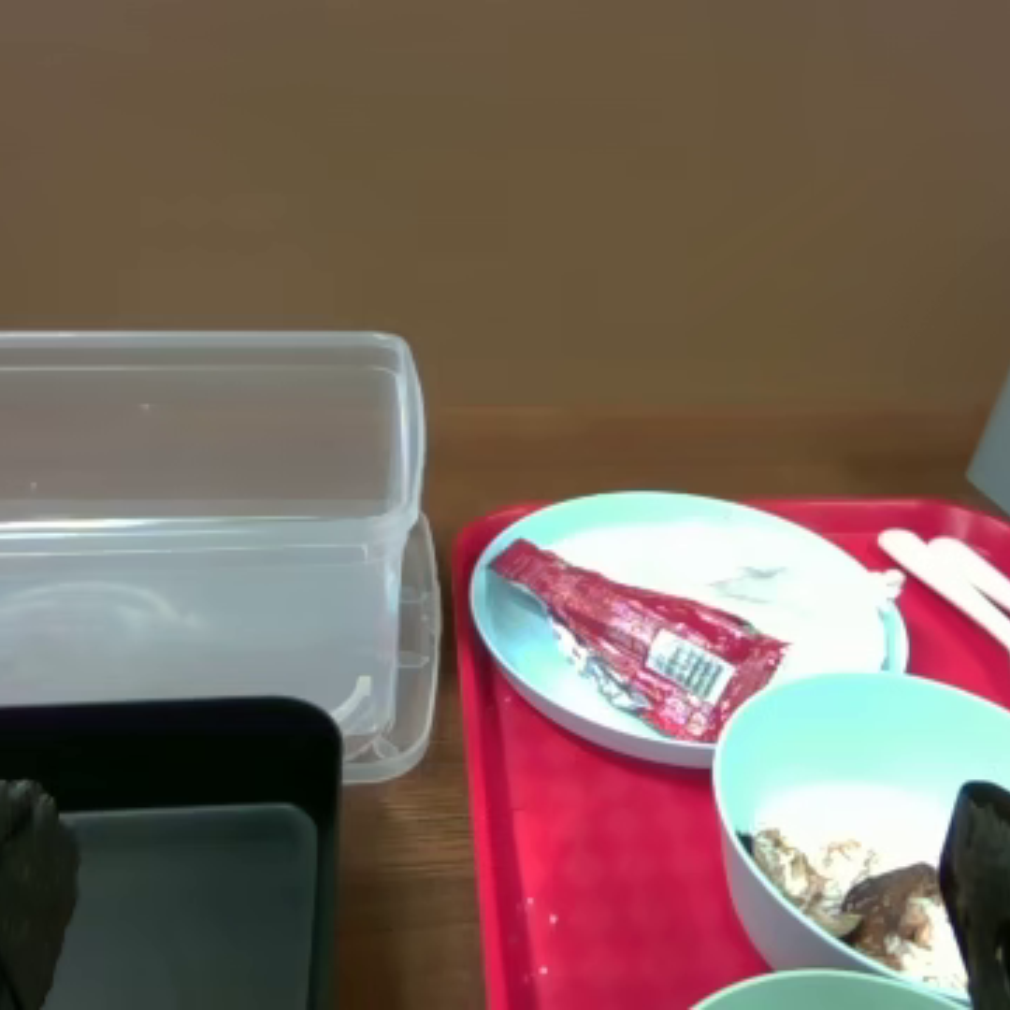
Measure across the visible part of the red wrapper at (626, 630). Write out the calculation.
True size: about 4.3 cm
Opposite edges: (599, 686), (647, 590)
Size in pixels = sqrt((647 - 599)^2 + (686 - 590)^2) = 107 px
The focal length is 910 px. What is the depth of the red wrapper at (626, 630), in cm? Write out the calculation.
Distance from the camera = focal length * true size / size in pixels = 910 * 4.3 / 107 = 36.6 cm
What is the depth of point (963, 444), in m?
0.606
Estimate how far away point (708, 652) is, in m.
0.348
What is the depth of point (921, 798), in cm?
30.2
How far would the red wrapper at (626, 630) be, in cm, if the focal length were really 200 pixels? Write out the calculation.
Distance from the camera = focal length * true size / size in pixels = 200 * 4.3 / 107 = 8.0 cm
